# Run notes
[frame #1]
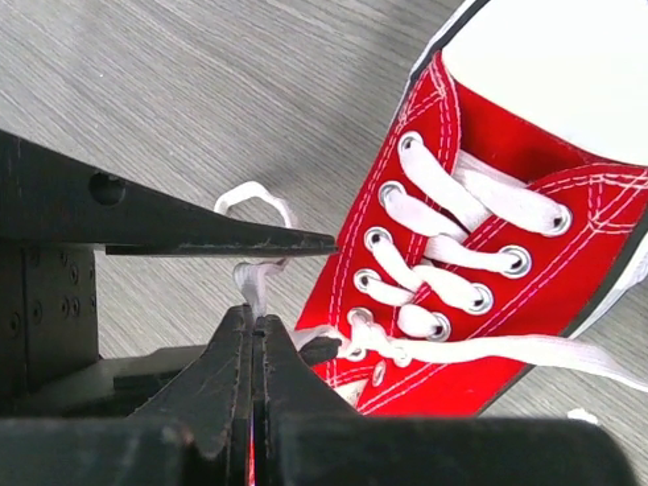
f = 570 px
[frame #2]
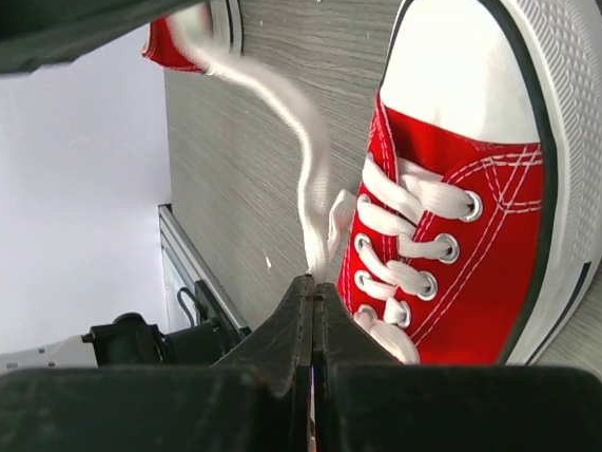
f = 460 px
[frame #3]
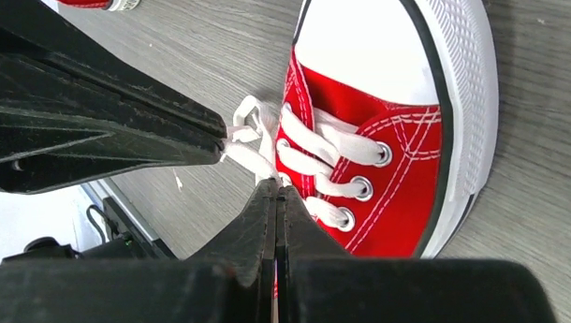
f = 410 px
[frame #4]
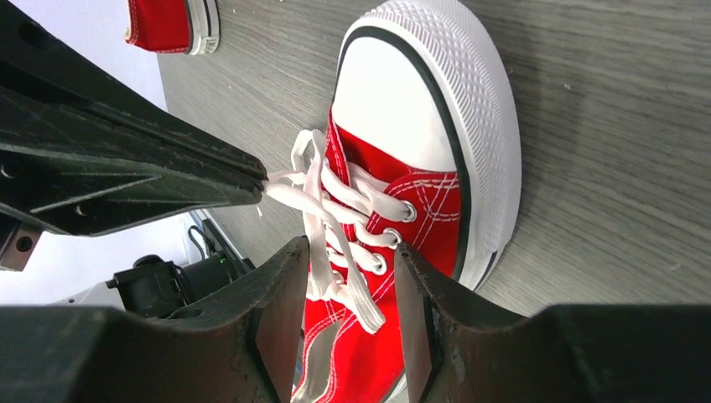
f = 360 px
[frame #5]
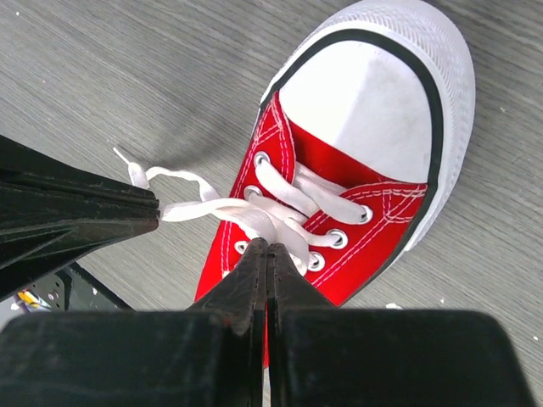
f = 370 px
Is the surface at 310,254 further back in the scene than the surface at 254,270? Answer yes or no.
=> Yes
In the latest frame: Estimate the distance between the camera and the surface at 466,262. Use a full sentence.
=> Seen from the camera, the surface at 466,262 lies at a depth of 18 centimetres.
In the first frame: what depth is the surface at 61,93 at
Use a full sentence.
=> The surface at 61,93 sits 34 centimetres from the camera.
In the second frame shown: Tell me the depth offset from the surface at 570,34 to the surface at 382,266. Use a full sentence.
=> Along the depth axis, the surface at 382,266 lies beyond the surface at 570,34 by 6 centimetres.
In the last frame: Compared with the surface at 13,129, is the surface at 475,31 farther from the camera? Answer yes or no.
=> No
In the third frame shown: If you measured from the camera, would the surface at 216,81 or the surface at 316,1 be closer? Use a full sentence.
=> Looking at the surface at 216,81 and the surface at 316,1, what sits nearer the lens is the surface at 316,1.
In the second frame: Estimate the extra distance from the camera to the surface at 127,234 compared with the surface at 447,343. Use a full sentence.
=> The depth of the surface at 127,234 minus the depth of the surface at 447,343 comes out to 59 centimetres.
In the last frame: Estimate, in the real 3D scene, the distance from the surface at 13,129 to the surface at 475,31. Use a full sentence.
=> A string stretched from the surface at 13,129 to the surface at 475,31 would measure 36 centimetres.
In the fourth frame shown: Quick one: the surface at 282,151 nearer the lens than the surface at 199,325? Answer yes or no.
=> No
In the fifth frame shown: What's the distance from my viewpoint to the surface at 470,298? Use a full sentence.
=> The distance from the camera to the surface at 470,298 is 19 centimetres.
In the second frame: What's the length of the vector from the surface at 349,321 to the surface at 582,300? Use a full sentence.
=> Between the surface at 349,321 and the surface at 582,300, the distance is 10 centimetres.
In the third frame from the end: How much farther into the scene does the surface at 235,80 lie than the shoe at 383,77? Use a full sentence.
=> The camera's distance to the surface at 235,80 is greater than its distance to the shoe at 383,77 by 14 centimetres.
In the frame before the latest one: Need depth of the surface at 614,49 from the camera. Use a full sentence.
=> Looking through the camera, the surface at 614,49 is about 11 centimetres away.
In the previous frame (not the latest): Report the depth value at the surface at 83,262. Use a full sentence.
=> The estimated depth of the surface at 83,262 from the camera is 68 centimetres.
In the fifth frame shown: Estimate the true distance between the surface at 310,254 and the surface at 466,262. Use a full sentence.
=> As the crow flies, the surface at 310,254 to the surface at 466,262 is 8 centimetres.
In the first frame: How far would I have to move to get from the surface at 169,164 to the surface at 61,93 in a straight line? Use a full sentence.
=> The distance from the surface at 169,164 to the surface at 61,93 is 10 centimetres.
